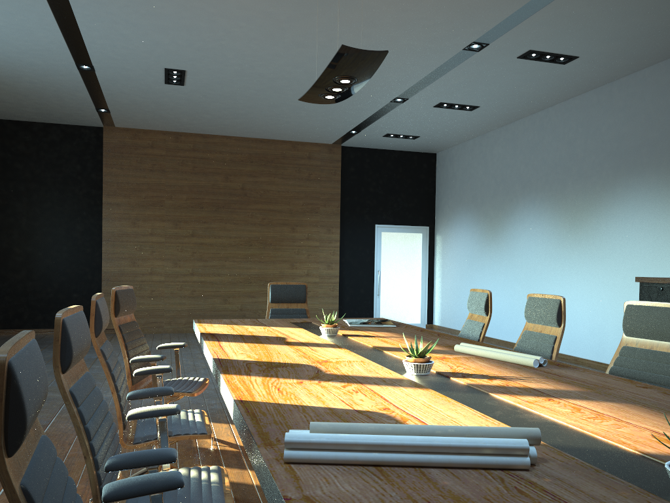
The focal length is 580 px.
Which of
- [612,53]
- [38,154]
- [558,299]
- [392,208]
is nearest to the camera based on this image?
[558,299]

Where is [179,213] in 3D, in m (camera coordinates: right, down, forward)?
(-2.87, -1.19, 10.71)

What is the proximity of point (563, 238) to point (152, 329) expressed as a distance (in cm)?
715

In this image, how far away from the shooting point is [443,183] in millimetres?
11910

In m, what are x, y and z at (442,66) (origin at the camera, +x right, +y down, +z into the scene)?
(1.30, -2.55, 6.99)

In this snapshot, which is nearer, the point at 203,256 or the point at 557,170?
the point at 557,170

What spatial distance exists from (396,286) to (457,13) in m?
7.10

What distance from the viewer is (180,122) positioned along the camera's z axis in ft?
32.7

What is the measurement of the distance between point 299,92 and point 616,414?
700cm

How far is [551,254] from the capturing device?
28.1 feet

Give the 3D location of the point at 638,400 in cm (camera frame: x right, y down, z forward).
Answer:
(115, 46, 220)

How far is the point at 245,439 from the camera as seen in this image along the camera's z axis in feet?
5.83

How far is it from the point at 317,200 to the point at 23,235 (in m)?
5.31

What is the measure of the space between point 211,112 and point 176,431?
23.8 ft

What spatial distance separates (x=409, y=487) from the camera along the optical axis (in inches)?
50.7

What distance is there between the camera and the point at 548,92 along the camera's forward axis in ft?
25.9

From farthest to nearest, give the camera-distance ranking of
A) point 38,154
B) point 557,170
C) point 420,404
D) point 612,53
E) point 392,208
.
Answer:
point 392,208 > point 38,154 > point 557,170 > point 612,53 > point 420,404

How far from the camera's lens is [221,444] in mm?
4149

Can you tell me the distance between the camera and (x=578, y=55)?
257 inches

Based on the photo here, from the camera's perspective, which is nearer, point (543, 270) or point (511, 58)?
point (511, 58)

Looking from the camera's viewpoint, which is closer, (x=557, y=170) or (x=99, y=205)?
(x=557, y=170)

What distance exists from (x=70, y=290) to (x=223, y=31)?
6213 mm

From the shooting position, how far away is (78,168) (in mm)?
10302
